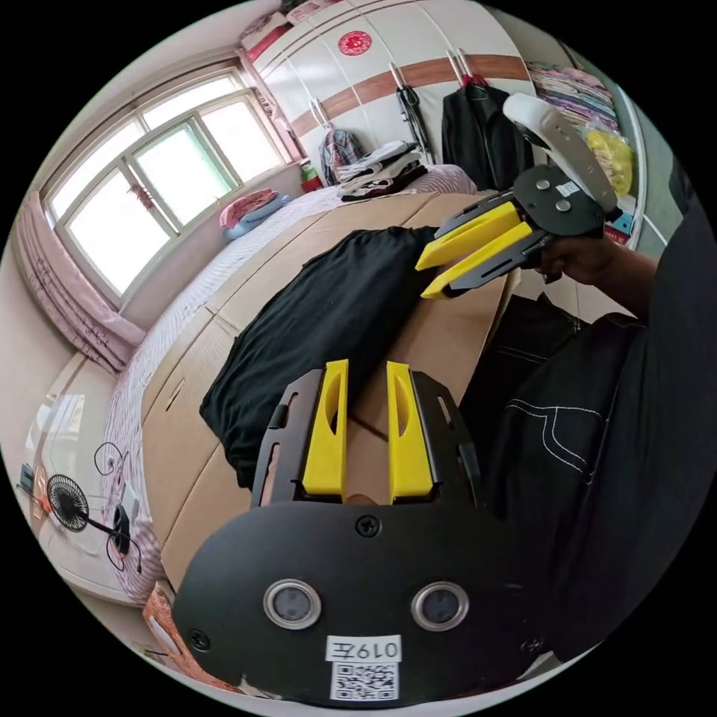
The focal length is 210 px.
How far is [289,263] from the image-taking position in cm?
69.2

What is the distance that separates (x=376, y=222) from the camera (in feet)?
2.010

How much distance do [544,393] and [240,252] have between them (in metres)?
1.961

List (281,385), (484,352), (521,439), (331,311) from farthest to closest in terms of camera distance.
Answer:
(331,311) → (281,385) → (484,352) → (521,439)

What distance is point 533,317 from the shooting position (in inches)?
10.77

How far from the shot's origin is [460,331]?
28.7cm

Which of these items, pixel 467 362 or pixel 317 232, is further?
pixel 317 232

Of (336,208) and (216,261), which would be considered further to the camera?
(216,261)

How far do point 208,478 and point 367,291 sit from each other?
458 mm

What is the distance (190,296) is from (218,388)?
1.707m

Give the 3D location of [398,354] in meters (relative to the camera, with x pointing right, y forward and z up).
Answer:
(0.055, 0.305, 0.012)

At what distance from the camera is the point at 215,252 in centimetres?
215.2

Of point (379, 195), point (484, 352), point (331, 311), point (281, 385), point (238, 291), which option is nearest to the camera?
point (484, 352)

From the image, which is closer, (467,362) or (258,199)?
(467,362)

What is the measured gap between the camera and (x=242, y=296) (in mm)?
713

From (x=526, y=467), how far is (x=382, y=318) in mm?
267

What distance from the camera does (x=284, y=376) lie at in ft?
1.091

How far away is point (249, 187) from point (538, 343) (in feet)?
11.960

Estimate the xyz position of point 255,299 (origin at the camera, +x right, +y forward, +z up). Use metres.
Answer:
(-0.351, 0.629, 0.207)

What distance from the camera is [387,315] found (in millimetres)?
311

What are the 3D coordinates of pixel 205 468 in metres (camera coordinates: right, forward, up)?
(-0.310, 0.318, -0.210)

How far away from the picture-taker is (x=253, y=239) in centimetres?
151.9

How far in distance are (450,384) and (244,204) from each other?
9.320 feet
